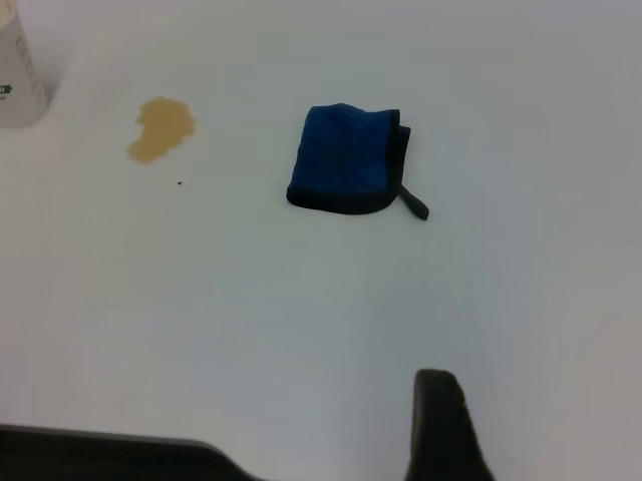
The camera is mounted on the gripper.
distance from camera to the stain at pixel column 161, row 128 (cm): 63.6
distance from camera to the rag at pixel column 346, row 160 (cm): 58.5
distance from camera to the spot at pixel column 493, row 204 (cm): 57.7
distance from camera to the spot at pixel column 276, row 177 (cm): 59.9
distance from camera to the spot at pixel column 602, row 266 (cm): 54.0
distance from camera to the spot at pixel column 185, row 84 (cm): 66.9
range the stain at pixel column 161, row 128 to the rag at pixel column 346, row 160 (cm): 20.1
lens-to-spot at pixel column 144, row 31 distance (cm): 71.6
